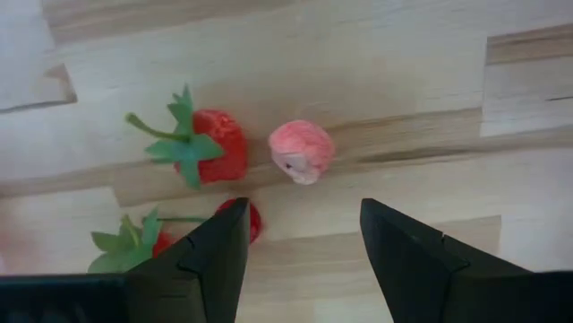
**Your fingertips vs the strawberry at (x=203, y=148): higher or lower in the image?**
lower

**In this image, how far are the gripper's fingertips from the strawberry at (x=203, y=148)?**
48mm

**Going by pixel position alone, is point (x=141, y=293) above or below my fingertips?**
below

